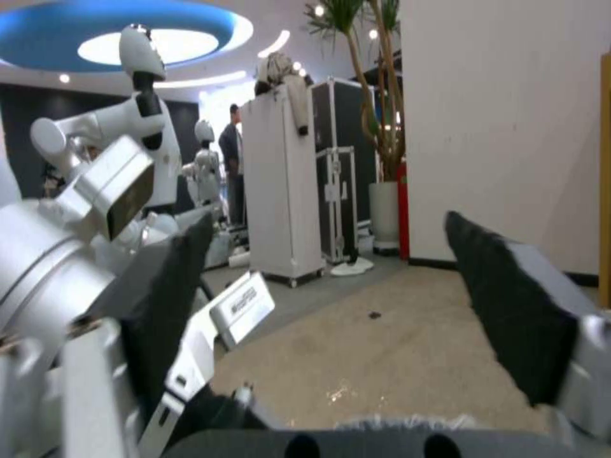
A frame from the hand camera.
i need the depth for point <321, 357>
~1201 mm
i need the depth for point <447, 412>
~844 mm
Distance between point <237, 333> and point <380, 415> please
~768 mm
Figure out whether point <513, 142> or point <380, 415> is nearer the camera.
point <380, 415>
